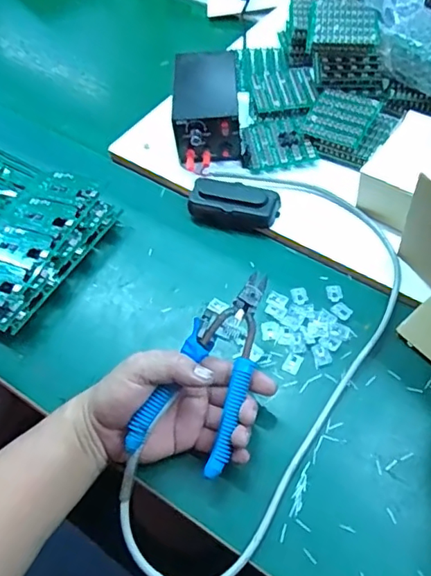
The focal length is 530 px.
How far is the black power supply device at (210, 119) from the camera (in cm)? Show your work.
Edge pixels: (198, 52), (205, 168)
True size ≈ 14.8 cm
Size in pixels = √((205 − 198)² + (168 − 52)²) = 116 px
Depth = focal length × true size / size in pixels = 530 × 14.8 / 116 = 67.6 cm
